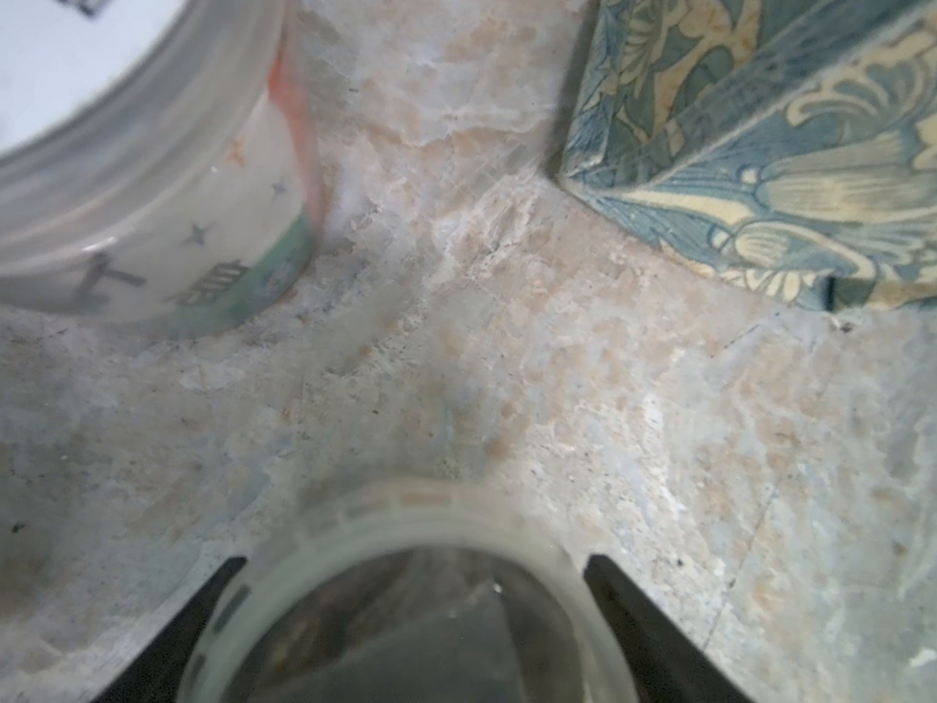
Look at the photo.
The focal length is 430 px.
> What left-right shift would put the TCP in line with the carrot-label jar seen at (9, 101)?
4.1 centimeters left
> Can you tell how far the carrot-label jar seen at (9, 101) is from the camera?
4.3 centimeters
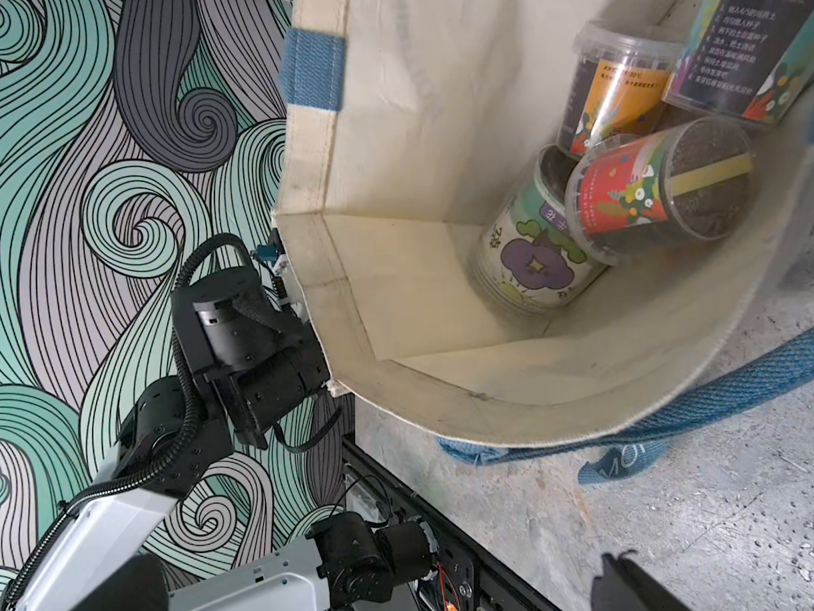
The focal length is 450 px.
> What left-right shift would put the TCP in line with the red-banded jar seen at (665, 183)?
14.7 centimeters right
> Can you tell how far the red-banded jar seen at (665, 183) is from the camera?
22.5 centimeters
